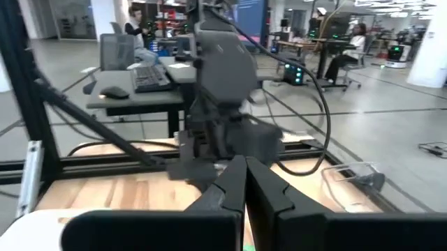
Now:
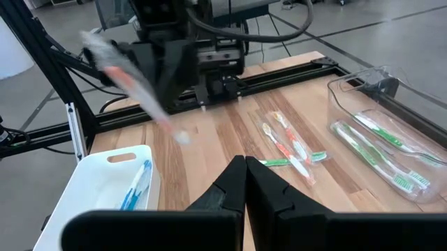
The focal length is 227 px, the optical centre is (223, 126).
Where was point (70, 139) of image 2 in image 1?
[20, 182]
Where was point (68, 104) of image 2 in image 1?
[33, 142]
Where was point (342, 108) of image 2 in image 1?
[333, 197]
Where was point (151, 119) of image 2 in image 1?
[124, 174]
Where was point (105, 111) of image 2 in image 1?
[74, 155]
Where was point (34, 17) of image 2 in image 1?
[28, 48]
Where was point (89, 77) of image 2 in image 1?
[68, 117]
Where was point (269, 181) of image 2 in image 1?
on the gripper
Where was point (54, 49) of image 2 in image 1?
[38, 82]
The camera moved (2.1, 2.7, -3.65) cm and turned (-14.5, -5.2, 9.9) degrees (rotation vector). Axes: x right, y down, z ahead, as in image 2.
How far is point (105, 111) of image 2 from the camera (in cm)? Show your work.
Same point in image 1: (74, 155)
Lens distortion: small
Corrected for the turn = (74, 155) rotated by (14.5, 5.2, -9.9) degrees = (105, 119)
Disparity in y = 119 - 111 = 8 px, too small to triangulate
Estimated depth ~ 70.3 cm
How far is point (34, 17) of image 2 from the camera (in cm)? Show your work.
Same point in image 1: (28, 48)
Lens distortion: small
Corrected for the turn = (28, 48) rotated by (14.5, 5.2, -9.9) degrees = (28, 22)
Disparity in x = 28 - 34 = -6 px, too small to triangulate
Estimated depth ~ 45.6 cm
